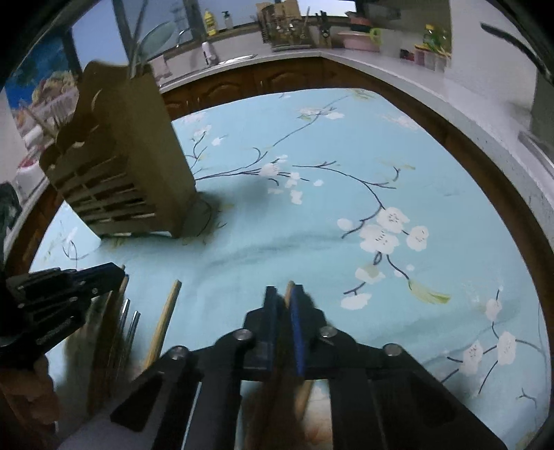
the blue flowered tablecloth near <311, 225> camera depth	6.2 inches
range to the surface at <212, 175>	8.7 inches
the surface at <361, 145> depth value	8.5 inches
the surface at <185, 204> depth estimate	7.3 inches
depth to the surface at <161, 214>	6.1 inches
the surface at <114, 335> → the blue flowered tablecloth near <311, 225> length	7.3 inches
